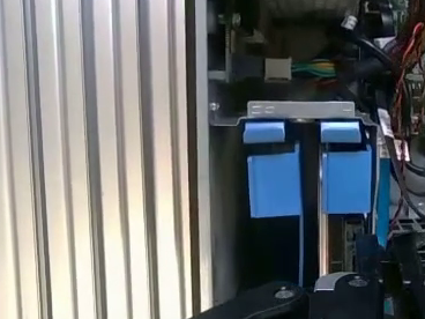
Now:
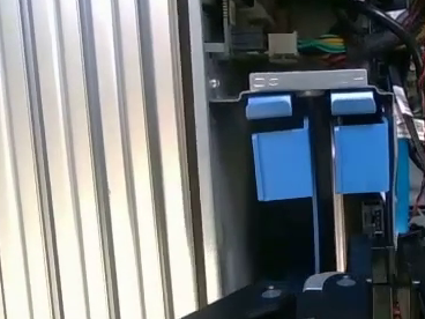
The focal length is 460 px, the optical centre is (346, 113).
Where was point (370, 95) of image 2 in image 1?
[356, 125]
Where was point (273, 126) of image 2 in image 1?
[267, 150]
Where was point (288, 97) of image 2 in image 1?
[282, 124]
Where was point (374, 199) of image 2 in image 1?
[356, 218]
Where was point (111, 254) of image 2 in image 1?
[101, 255]
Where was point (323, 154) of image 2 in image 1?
[311, 175]
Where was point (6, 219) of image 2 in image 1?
[0, 217]
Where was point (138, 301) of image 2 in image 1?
[125, 300]
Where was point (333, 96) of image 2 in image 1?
[322, 125]
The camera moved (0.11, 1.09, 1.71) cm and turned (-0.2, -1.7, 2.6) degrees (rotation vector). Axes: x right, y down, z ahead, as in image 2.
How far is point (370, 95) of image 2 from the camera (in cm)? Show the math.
Match in image 1: (356, 125)
Lens distortion: small
Corrected for the turn = (356, 125) rotated by (0.2, 1.7, -2.6) degrees = (370, 123)
Shift in y = 123 - 95 = 28 px
Pixels from centre = 123 - 113 = 10 px
Depth = (focal length · move down - pixels from centre · move ahead) / shift = (460 · 1.09 - 10 · 1.71) / 28 = (501.4 - 17.1) / 28 = 484.3 / 28 = 17.3 cm
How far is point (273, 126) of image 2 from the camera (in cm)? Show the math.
Match in image 1: (267, 150)
Lens distortion: small
Corrected for the turn = (267, 150) rotated by (0.2, 1.7, -2.6) degrees = (283, 151)
Shift in y = 151 - 126 = 25 px
Pixels from centre = 151 - 113 = 38 px
Depth = (focal length · move down - pixels from centre · move ahead) / shift = (460 · 1.09 - 38 · 1.71) / 25 = (501.4 - 64.98) / 25 = 436.42 / 25 = 17.5 cm
